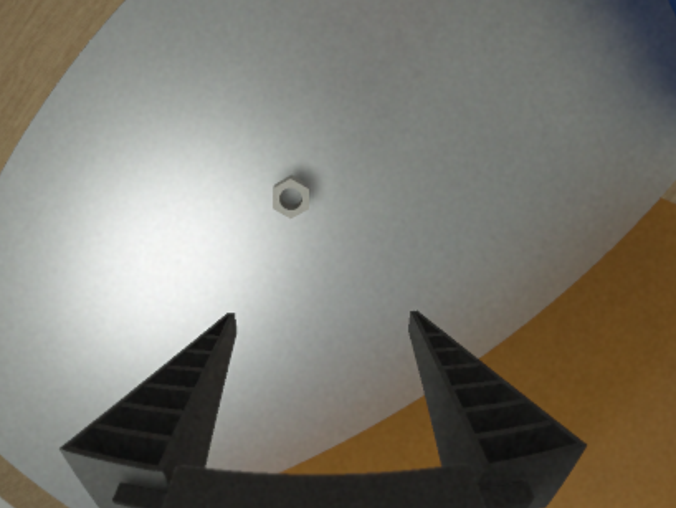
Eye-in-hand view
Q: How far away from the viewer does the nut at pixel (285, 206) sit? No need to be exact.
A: 35 centimetres
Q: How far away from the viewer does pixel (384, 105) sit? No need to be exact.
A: 33 centimetres
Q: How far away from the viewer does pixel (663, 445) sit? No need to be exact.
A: 35 centimetres
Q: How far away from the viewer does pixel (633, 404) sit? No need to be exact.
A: 42 centimetres
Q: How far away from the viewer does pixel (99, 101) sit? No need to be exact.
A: 31 centimetres
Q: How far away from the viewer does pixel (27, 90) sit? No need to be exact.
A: 108 centimetres
